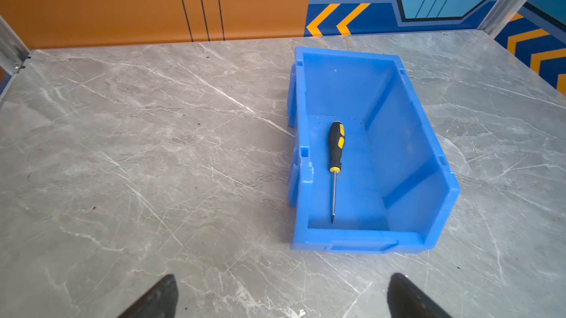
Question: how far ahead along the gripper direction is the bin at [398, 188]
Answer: 6.8 inches

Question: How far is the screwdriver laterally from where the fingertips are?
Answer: Right 3.3 inches

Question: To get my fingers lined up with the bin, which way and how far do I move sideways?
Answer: Right 5.9 inches

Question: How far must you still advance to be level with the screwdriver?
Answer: 10.3 inches

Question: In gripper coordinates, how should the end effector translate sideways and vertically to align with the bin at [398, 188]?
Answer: Right 5.9 inches, down 2.6 inches

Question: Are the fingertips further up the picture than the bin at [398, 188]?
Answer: No

